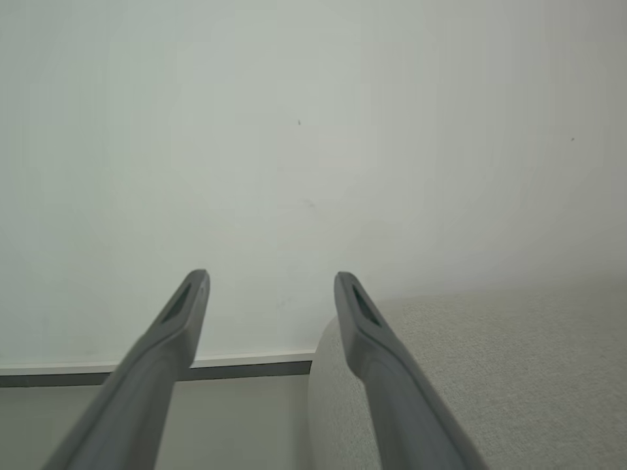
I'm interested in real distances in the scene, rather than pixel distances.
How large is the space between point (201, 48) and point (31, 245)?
0.54 m

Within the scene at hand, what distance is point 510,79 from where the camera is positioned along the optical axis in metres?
0.64

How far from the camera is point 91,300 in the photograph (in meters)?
0.67

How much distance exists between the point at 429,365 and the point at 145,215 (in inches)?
22.93

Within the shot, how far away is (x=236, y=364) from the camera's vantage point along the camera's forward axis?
2.475 ft

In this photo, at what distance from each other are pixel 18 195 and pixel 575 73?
110.7 cm

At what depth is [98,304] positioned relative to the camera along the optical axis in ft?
2.22

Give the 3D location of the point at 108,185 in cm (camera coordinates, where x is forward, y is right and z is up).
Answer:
(60.4, -41.2, 10.2)

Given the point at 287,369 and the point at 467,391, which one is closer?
the point at 467,391

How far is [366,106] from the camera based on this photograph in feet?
2.06

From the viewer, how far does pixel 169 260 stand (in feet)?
2.20

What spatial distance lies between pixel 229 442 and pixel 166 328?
68.4cm

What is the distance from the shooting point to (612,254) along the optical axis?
31.29 inches

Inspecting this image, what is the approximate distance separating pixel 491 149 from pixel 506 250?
0.24 m

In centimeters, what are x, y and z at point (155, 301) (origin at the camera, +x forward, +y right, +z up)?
(69.3, -36.7, -15.3)

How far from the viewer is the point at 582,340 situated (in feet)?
1.15

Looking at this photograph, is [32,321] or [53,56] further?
[32,321]

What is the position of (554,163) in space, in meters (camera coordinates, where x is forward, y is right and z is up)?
(0.704, 0.485, 0.143)

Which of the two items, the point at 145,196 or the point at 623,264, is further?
the point at 623,264

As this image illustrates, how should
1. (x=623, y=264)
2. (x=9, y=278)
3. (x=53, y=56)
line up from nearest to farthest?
1. (x=53, y=56)
2. (x=9, y=278)
3. (x=623, y=264)

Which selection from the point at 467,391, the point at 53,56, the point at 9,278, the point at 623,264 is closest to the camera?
the point at 467,391

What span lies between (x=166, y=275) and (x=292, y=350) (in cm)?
35.8

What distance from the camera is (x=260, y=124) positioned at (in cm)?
61.3
